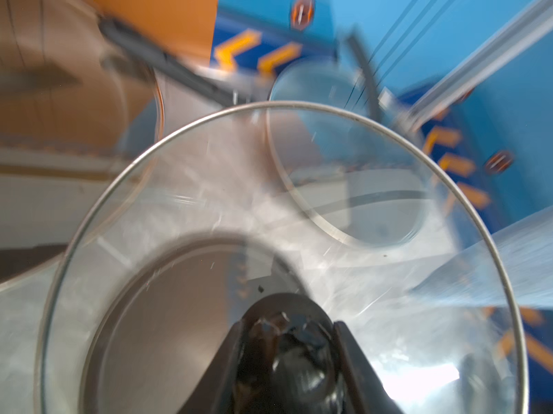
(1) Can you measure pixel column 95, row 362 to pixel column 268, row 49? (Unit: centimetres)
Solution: 49.2 centimetres.
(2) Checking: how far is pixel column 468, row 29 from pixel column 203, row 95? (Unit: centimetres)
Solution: 56.7 centimetres.
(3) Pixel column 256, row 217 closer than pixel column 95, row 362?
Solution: Nope.
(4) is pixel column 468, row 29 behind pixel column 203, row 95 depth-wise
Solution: Yep.
